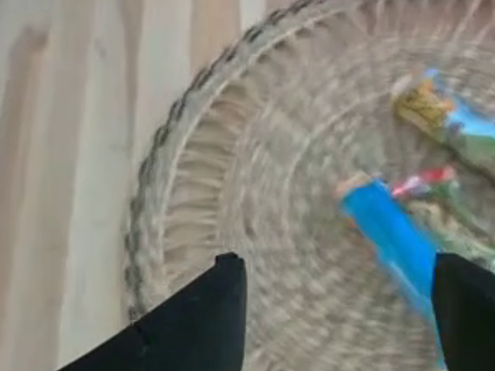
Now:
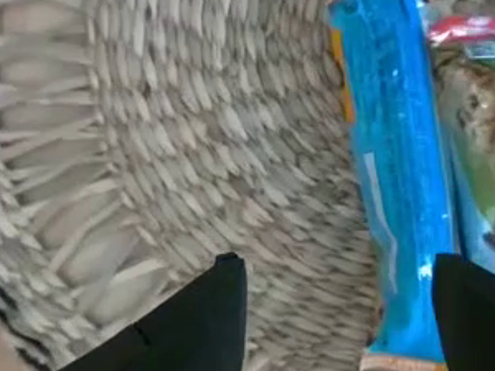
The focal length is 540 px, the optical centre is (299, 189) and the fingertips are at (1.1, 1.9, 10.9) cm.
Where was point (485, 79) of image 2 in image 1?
[429, 200]
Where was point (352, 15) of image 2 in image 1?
[352, 203]
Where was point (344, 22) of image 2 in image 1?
[349, 209]
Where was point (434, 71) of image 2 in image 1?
[403, 210]
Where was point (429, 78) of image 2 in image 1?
[402, 212]
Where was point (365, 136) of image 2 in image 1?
[385, 253]
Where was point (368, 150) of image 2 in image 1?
[390, 259]
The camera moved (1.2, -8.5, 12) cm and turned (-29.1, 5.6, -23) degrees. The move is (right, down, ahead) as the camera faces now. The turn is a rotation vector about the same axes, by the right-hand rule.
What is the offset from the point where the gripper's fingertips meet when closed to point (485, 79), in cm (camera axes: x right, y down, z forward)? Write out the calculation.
Match in image 1: (429, 200)
Lens distortion: small
With the camera's turn undone = (429, 200) rotated by (29.1, -5.6, 23) degrees = (427, -39)
Parallax in y = -39 - 79 = -118 px
Pixels from centre = -39 - 189 = -228 px
Depth = (focal length · move down - pixels from centre · move ahead) / parallax = (540 · (-8.5) - (-228) · 12) / (-118) = (-4590 - (-2736)) / (-118) = -1854 / (-118) = 15.7 cm
Right of the camera = (x - centre x) · depth / focal length = (485 - 299) · 15.7 / 540 = 5.4 cm
Down from the camera = (y - centre y) · depth / focal length = (79 - 189) · 15.7 / 540 = -3.2 cm
From the fingertips = (right, down, depth) - fingertips = (5.4, -3.2, 15.7) - (1.1, 1.9, 10.9) = (4.3, -5.1, 4.8) cm
If I closed now, would that point be between the fingertips? no
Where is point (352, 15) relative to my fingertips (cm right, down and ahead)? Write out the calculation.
Match in image 1: (352, 203)
Lens distortion: small
With the camera's turn undone = (352, 203) rotated by (29.1, -5.6, 23) degrees = (351, -72)
Parallax in y = -72 - 15 = -87 px
Pixels from centre = -72 - 189 = -261 px
Depth = (focal length · move down - pixels from centre · move ahead) / parallax = (540 · (-8.5) - (-261) · 12) / (-87) = (-4590 - (-3132)) / (-87) = -1458 / (-87) = 16.8 cm
Right of the camera = (x - centre x) · depth / focal length = (352 - 299) · 16.8 / 540 = 1.6 cm
Down from the camera = (y - centre y) · depth / focal length = (15 - 189) · 16.8 / 540 = -5.4 cm
From the fingertips = (right, down, depth) - fingertips = (1.6, -5.4, 16.8) - (1.1, 1.9, 10.9) = (0.5, -7.3, 5.9) cm
If I closed now, would that point be between the fingertips? no
